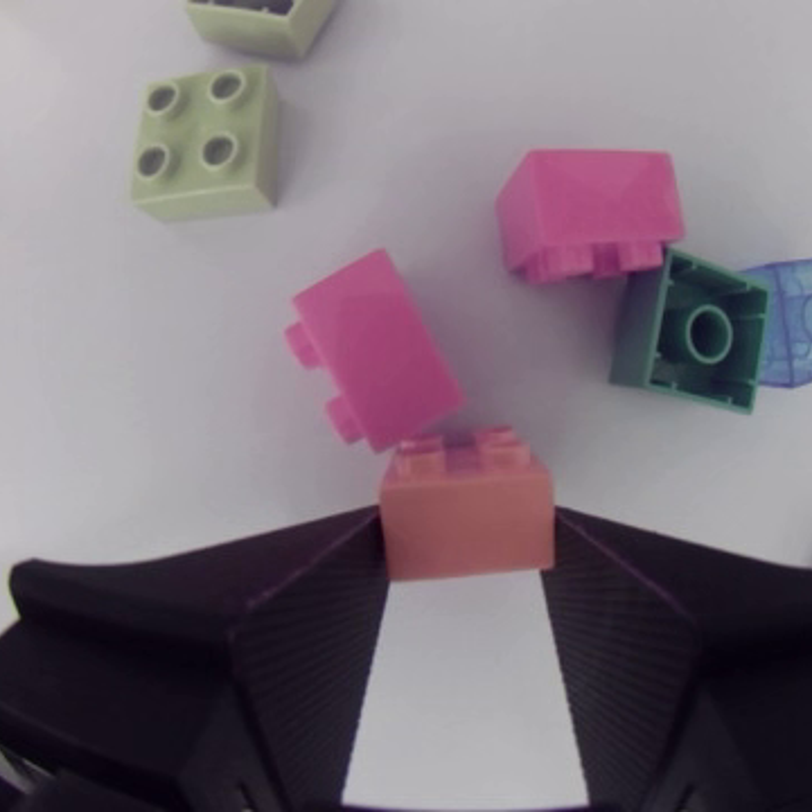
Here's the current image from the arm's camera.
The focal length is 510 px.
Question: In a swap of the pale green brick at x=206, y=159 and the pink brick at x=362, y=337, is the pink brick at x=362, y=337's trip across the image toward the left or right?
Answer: left

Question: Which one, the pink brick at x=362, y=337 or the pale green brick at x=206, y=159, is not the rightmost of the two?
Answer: the pale green brick

